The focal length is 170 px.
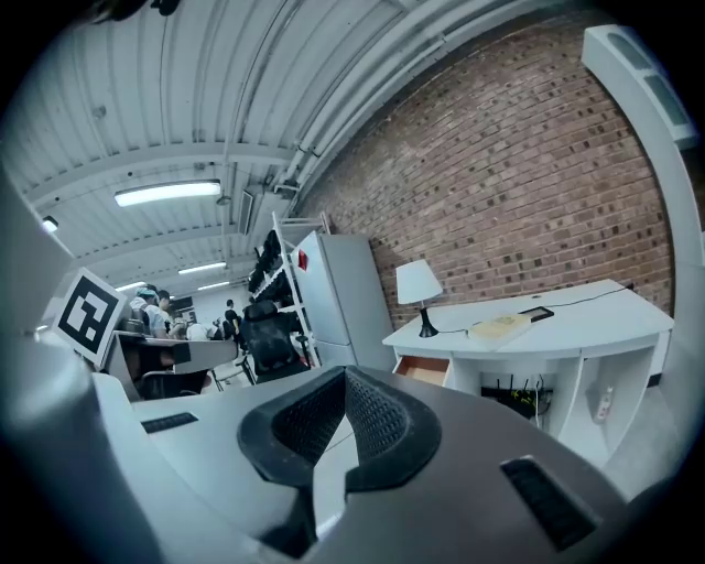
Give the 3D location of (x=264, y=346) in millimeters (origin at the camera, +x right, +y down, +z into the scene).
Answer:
(-870, 633, 1554)

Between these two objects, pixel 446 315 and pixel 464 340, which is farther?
pixel 446 315

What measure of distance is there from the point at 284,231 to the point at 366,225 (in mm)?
859

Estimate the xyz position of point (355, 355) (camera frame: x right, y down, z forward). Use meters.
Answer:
(0.043, 0.519, 1.174)

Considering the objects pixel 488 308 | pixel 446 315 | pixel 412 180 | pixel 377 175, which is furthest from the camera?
pixel 377 175

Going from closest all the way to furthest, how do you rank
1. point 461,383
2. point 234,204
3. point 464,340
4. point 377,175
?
point 464,340
point 461,383
point 377,175
point 234,204

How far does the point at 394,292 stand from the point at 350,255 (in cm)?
52.6

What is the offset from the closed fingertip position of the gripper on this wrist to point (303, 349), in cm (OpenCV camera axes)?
(-43.6, 57.2, 141.2)

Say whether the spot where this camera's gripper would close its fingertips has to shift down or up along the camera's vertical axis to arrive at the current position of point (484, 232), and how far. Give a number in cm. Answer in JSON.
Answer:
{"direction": "up", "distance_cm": 37.7}

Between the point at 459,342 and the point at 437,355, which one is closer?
the point at 459,342

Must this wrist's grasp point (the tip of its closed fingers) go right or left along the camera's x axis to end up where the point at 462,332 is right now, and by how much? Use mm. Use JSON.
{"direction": "right", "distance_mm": 520}

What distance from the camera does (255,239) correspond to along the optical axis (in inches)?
137.70

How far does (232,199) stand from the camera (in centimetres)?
215.7

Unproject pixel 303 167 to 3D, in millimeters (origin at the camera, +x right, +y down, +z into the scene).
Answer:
(-537, -1373, 1680)

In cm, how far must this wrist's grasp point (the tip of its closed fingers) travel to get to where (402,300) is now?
69.2

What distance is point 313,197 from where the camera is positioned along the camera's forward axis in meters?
2.097

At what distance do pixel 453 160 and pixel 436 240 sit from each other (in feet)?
1.870

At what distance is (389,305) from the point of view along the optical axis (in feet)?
5.072

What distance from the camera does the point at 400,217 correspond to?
1.263 meters

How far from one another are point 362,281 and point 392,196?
752mm

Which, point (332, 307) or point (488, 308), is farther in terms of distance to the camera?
point (332, 307)

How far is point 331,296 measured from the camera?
45.34 inches

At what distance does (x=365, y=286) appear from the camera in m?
1.356

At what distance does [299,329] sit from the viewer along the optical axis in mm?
1554

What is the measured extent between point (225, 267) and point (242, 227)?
72.93 inches

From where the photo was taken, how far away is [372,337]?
131.5 centimetres

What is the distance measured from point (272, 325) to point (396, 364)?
1305mm
